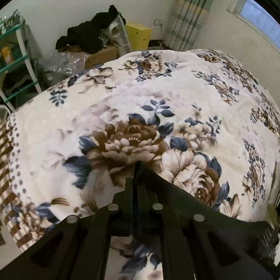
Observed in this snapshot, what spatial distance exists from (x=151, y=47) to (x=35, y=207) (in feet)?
6.101

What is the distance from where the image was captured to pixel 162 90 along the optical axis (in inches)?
14.17

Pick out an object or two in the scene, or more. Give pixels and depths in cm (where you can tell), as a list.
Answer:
- yellow box (138, 35): 88.5 cm
- white shelf rack (13, 64)
- checked curtain (188, 24)
- floral blanket (175, 90): 37.2 cm

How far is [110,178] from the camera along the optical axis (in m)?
0.223

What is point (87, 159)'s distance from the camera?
228 mm

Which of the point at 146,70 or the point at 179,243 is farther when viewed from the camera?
the point at 146,70

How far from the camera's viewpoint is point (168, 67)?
445mm

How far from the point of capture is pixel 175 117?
0.319 m

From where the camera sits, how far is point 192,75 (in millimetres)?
446

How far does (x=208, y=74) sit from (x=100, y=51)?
72.5cm

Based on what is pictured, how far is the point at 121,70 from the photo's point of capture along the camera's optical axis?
15.49 inches

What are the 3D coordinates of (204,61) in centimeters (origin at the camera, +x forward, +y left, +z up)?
(57.2, -35.4, 42.7)

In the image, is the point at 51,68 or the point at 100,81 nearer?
the point at 100,81

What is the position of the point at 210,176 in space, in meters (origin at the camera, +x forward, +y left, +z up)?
(0.272, -0.166, -0.085)

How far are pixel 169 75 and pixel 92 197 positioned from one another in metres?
0.426

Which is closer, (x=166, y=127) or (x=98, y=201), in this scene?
(x=98, y=201)

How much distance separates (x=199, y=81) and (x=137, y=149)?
38.9cm

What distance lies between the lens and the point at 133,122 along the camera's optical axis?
0.939ft
